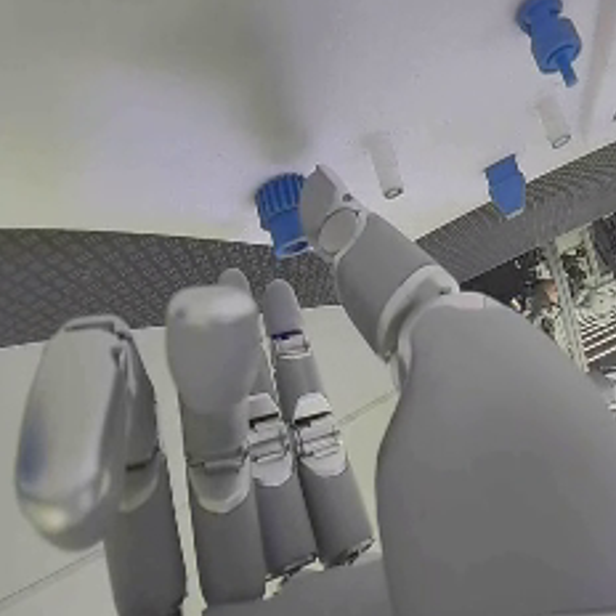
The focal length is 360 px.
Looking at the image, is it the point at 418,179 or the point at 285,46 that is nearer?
the point at 285,46

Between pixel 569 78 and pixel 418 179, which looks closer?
pixel 569 78

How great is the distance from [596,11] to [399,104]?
2.85 inches

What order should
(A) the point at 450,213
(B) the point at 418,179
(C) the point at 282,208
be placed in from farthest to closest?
(A) the point at 450,213 → (B) the point at 418,179 → (C) the point at 282,208

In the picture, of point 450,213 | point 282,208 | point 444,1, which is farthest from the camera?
point 450,213

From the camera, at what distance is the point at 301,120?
0.11 meters

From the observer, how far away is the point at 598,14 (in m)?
0.08

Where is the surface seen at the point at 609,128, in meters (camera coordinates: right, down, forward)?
(0.173, -0.093, 0.155)

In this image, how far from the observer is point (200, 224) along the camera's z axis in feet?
0.52

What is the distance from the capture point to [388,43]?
89mm

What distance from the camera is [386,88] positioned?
0.11 metres

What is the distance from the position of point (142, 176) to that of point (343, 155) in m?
0.07

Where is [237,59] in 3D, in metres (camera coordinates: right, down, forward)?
(-0.019, -0.048, 0.081)

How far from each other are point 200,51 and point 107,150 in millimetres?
38

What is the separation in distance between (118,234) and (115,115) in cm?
8.2

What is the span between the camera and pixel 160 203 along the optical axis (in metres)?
0.13

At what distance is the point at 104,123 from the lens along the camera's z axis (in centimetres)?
8.4

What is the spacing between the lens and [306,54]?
0.282 feet

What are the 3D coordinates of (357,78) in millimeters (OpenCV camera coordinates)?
(12, -55, 99)

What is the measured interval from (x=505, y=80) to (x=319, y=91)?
0.07 m

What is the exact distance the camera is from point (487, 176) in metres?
0.18

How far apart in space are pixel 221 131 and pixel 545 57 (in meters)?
0.10
